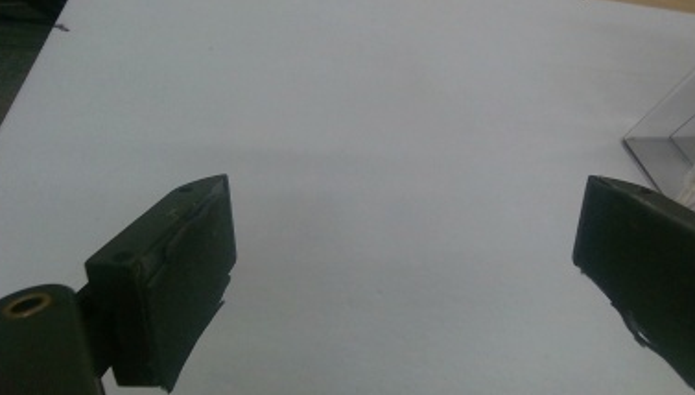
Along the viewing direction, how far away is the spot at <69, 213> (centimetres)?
16.3cm.

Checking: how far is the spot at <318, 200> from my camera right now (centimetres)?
18.6cm.

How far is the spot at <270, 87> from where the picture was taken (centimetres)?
22.2cm.

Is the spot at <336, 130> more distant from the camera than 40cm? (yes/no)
No.

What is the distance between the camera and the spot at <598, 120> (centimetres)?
26.1cm.

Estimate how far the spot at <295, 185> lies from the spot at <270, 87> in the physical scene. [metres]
0.067m.

